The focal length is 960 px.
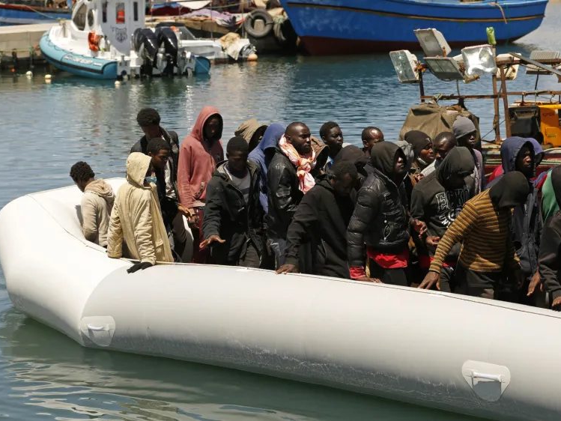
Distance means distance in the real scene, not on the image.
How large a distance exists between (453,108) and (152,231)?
5444 millimetres

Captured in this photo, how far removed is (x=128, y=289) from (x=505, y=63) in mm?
5759

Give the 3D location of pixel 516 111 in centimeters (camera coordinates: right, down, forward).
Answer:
(292, -122, 1175)

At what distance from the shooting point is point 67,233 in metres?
8.51

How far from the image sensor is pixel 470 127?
7.83 metres

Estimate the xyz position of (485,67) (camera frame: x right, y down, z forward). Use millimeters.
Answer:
(2400, -1669, 11126)

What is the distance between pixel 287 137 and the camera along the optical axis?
291 inches

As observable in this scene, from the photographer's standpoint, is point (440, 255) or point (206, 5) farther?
point (206, 5)

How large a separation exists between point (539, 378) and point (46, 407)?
146 inches

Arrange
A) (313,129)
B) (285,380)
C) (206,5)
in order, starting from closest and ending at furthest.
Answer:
(285,380), (313,129), (206,5)

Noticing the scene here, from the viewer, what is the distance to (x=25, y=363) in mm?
8149

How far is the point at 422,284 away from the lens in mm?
6500

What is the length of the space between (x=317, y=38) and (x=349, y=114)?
16264 millimetres

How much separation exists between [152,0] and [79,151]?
26.2m

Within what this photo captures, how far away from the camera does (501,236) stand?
20.6ft

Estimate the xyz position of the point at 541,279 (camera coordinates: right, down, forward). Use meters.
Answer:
(1.72, 0.45, 6.25)

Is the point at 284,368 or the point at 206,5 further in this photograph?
the point at 206,5

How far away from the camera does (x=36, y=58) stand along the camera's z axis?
35.7m

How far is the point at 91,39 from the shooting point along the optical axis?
31913mm

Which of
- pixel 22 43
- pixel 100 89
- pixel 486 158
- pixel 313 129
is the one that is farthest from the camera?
pixel 22 43

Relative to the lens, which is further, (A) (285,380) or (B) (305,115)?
(B) (305,115)

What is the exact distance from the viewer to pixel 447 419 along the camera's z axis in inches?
256

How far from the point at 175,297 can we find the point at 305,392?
1.21 metres
